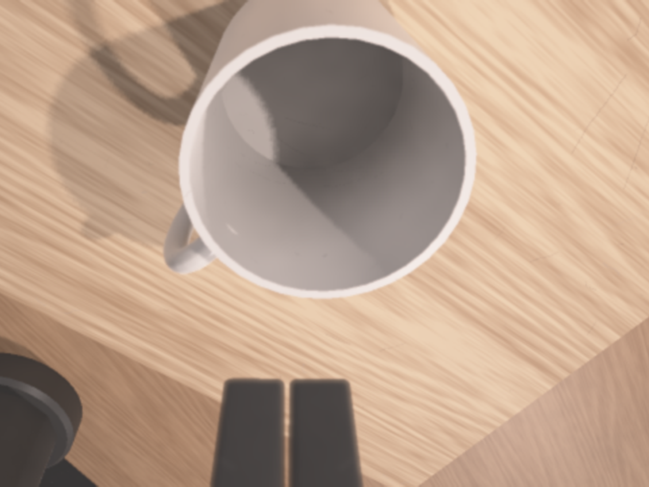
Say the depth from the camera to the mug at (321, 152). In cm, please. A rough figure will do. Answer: ~28 centimeters
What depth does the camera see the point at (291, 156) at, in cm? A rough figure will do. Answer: ~28 centimeters
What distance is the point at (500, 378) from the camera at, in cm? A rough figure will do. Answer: ~37 centimeters
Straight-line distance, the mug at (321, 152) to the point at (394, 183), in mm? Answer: ~56 millimeters
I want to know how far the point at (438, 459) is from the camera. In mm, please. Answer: ~410 millimeters
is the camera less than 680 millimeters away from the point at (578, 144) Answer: yes
